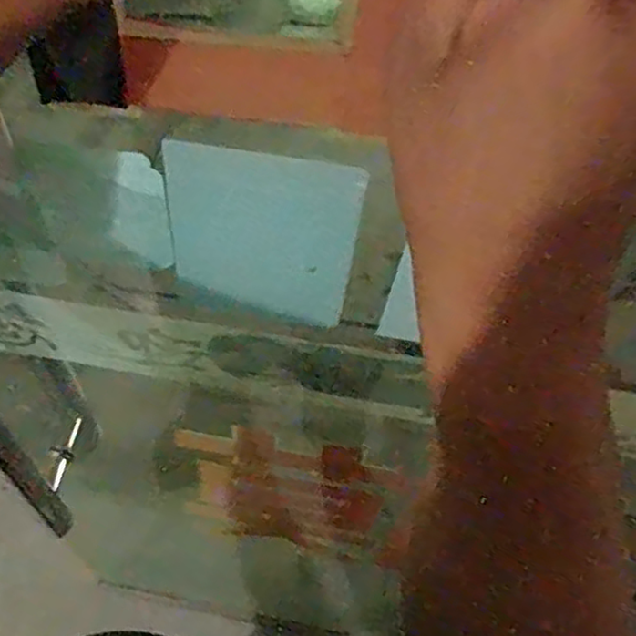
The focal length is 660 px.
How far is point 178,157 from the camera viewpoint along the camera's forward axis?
0.35 meters

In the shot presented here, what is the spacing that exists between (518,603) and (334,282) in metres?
0.41

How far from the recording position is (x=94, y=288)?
0.46 meters

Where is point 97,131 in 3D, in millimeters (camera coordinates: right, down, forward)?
(-118, -97, 336)

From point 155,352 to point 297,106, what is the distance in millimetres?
272

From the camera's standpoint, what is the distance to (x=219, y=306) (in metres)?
0.46

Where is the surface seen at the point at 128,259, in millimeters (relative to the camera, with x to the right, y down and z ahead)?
(-130, -39, 432)

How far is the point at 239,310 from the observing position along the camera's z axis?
46.3 cm

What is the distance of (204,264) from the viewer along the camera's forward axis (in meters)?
0.42

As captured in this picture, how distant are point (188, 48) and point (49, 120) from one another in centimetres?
9.0

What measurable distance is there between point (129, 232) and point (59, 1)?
214 millimetres

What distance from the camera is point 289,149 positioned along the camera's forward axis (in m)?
0.34

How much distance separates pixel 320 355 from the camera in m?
0.49

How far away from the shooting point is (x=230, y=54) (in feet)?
0.98

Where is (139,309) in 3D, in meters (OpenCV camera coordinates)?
(-0.134, -0.006, 0.474)

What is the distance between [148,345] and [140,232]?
0.13 metres

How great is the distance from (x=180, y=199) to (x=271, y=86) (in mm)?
91

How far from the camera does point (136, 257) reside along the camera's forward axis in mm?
429
